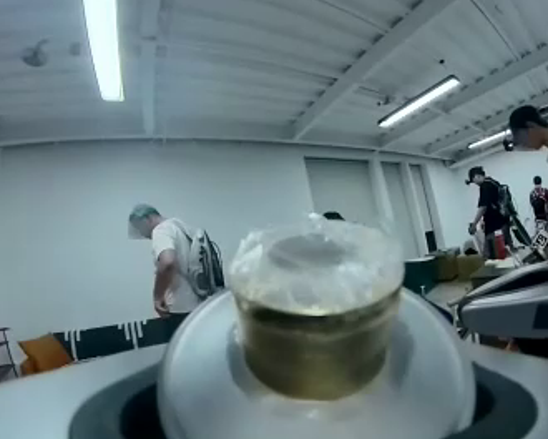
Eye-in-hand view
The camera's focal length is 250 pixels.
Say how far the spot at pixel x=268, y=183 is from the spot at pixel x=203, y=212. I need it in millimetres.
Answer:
about 993 mm
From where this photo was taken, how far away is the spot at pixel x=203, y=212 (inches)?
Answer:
about 121.8 in
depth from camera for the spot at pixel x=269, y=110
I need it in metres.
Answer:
about 3.099 m
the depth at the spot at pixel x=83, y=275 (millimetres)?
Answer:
about 2398 mm
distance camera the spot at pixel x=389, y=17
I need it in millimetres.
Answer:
about 1655 mm
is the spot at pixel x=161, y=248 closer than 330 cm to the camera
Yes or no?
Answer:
yes
